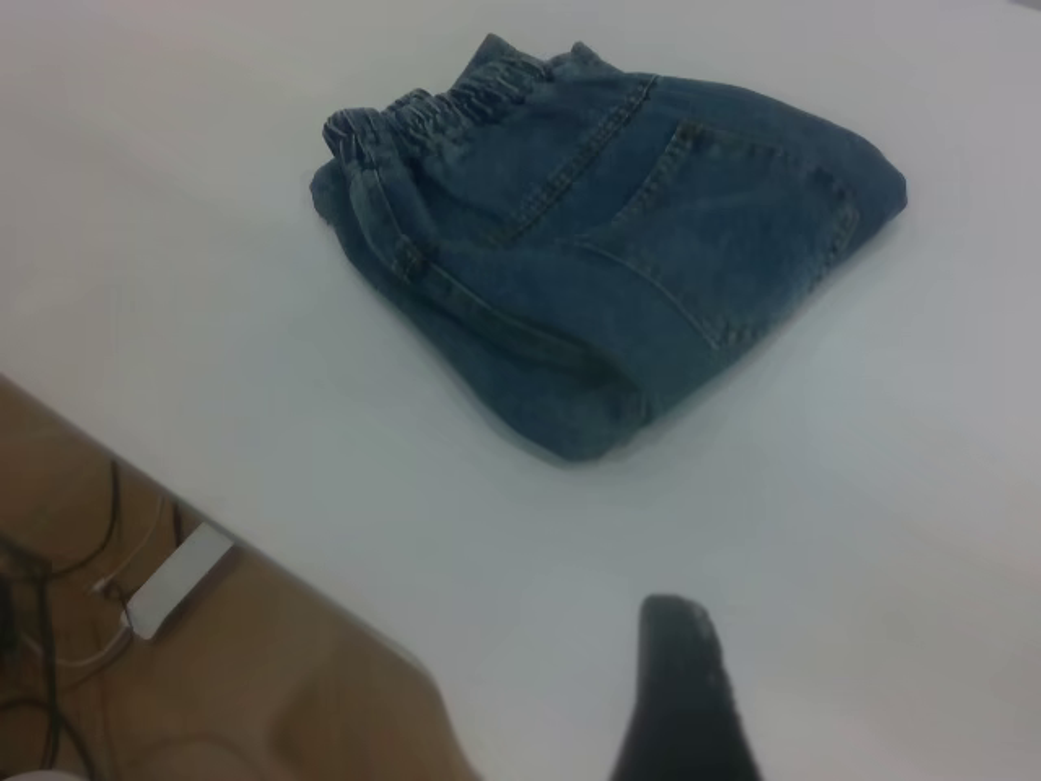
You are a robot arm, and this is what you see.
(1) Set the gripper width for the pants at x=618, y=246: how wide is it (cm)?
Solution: 22.0 cm
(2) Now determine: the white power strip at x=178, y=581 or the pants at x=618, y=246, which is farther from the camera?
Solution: the white power strip
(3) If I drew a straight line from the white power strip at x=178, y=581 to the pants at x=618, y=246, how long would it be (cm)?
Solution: 119.4 cm
